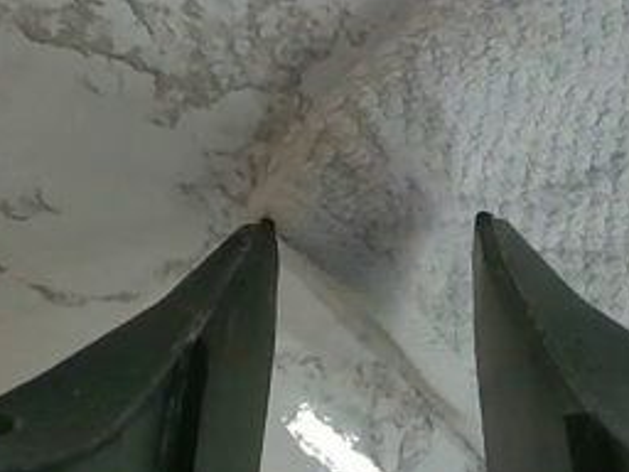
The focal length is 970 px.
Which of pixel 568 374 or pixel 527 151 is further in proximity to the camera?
pixel 527 151

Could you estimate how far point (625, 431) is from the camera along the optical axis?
71 mm

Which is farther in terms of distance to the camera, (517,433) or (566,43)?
(566,43)

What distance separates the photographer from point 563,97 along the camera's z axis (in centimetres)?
16.4

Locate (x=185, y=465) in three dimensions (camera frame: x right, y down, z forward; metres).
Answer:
(-0.011, 0.019, 0.085)

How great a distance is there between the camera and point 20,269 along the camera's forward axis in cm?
15.1

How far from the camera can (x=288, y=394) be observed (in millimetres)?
182

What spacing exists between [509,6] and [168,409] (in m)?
0.097

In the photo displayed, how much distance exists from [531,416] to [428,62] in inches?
2.97

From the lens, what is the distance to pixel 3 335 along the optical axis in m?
0.155

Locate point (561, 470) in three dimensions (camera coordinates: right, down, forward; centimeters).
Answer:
(1.9, 1.8, 7.7)

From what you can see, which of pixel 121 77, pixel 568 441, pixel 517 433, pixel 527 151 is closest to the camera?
pixel 568 441

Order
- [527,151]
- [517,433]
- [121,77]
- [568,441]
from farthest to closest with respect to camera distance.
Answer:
1. [527,151]
2. [121,77]
3. [517,433]
4. [568,441]

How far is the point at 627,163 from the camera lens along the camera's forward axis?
176mm

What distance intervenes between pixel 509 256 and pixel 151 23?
62 mm

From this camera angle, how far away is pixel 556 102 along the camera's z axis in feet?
0.537

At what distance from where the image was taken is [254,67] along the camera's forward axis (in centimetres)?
15.0

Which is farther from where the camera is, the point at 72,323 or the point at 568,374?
the point at 72,323

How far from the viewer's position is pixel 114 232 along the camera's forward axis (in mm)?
154

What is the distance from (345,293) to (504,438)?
0.064 m

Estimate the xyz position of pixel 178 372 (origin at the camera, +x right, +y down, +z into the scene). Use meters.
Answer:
(-0.012, 0.012, 0.090)

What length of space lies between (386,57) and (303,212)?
0.029 metres
